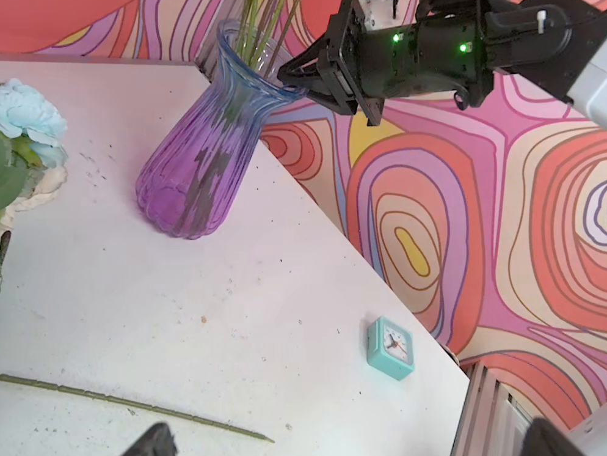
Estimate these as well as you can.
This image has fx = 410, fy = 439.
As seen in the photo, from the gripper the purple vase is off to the left.
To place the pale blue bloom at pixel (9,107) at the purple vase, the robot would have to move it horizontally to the right in the image.
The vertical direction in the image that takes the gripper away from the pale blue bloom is down.
